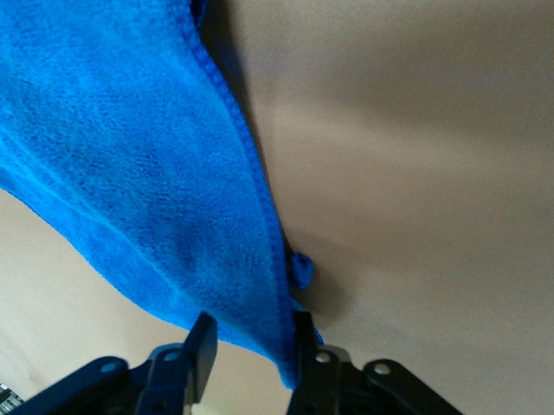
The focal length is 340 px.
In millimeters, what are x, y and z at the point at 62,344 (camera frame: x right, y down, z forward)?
(-252, 158, 387)

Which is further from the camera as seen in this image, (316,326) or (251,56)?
(316,326)

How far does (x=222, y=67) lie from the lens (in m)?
0.11

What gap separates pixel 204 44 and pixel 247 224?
0.07 m

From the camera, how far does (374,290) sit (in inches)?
5.34

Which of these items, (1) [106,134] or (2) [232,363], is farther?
(2) [232,363]

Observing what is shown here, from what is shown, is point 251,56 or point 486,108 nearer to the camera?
point 486,108

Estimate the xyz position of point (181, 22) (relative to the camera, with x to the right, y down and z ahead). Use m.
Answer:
(-0.030, -0.057, 0.101)

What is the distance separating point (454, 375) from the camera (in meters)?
0.14

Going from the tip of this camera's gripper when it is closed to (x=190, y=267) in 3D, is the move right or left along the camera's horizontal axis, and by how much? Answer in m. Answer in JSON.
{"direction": "left", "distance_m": 0.027}

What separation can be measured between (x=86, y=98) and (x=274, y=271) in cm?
10.9

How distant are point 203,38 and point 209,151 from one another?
40 millimetres

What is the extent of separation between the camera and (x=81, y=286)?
276mm

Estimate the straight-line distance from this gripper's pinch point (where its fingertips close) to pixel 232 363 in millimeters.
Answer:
75

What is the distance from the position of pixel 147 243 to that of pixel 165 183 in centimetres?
2.7

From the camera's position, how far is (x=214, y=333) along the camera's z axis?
0.507 ft

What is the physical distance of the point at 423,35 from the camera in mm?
86

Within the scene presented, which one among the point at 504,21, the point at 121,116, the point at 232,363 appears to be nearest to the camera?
the point at 504,21

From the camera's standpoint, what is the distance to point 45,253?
276 mm

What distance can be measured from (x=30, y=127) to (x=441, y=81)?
0.532 ft

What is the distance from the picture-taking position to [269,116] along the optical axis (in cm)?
11.8

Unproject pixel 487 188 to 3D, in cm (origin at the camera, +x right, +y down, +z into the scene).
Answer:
(6.1, -0.6, 9.7)

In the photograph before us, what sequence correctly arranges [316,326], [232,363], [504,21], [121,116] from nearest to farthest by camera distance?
[504,21], [121,116], [316,326], [232,363]

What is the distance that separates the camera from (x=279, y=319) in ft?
0.45

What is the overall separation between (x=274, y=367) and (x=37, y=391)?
0.65 meters

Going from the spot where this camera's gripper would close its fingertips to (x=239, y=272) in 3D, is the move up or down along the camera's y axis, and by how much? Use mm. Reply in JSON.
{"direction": "up", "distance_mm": 33}

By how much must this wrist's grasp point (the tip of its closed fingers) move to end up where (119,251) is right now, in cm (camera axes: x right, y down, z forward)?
(-8.3, -3.5, 3.2)
